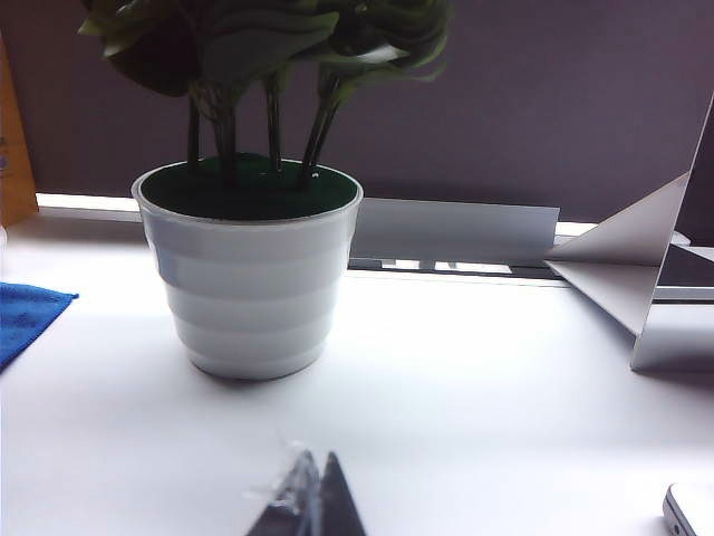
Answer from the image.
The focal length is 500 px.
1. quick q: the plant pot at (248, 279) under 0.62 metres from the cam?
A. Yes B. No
A
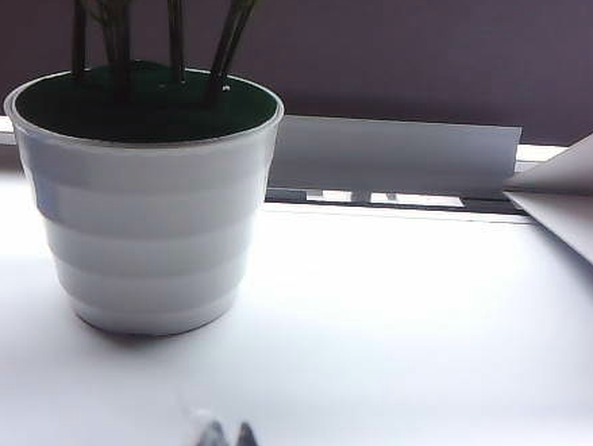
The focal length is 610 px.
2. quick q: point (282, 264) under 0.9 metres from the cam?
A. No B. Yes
B
